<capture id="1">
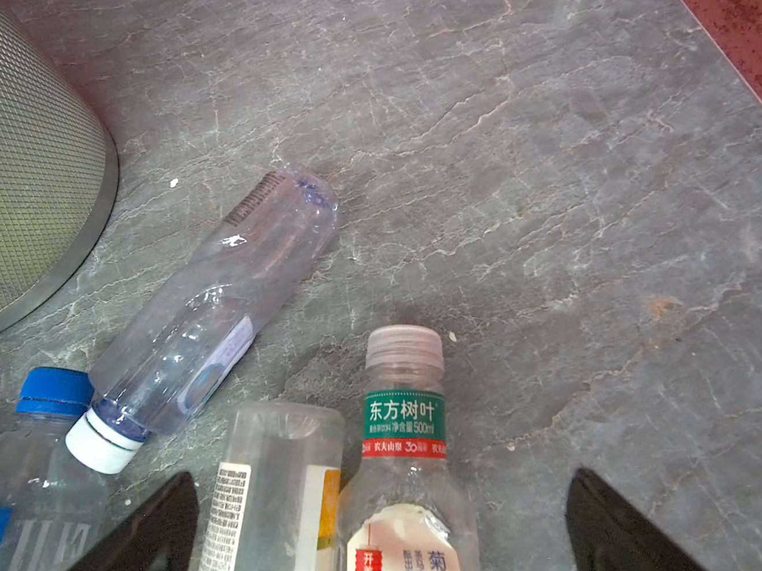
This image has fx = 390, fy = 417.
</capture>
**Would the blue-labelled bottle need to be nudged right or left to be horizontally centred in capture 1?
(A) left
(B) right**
B

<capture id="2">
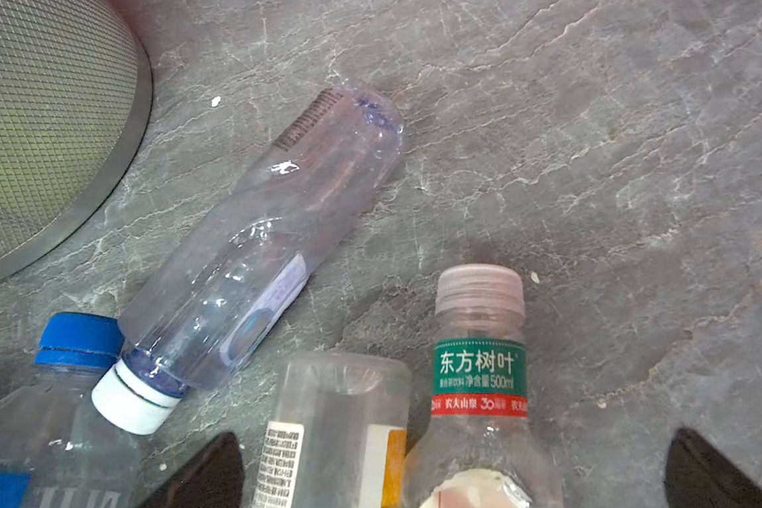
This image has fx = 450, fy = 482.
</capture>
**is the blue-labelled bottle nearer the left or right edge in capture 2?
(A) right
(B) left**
B

